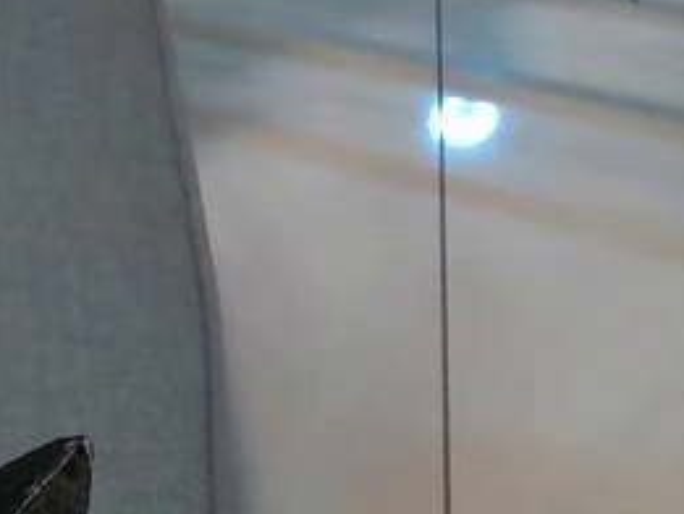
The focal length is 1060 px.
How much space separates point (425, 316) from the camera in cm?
74.6

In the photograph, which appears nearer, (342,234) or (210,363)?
(210,363)

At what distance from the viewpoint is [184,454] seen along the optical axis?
0.325 metres

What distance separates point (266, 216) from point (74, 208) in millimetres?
460

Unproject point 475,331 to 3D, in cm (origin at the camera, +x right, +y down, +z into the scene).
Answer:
(9.2, 5.2, 73.6)

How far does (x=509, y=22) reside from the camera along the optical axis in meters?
0.917

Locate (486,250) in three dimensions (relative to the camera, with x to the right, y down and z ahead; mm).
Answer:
(105, -4, 779)

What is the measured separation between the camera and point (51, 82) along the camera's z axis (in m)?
0.381

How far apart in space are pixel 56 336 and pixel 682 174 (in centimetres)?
61.1

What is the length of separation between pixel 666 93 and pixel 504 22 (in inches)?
5.92

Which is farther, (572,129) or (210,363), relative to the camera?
(572,129)

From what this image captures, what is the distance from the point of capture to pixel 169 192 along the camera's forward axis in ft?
1.229

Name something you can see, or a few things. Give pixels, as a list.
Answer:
- white floor tiles (643, 428)

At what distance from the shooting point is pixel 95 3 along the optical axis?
41.2cm

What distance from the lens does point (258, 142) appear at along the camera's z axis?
85.4 cm

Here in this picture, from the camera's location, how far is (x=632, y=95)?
862 mm

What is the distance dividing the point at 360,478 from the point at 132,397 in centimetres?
37.3
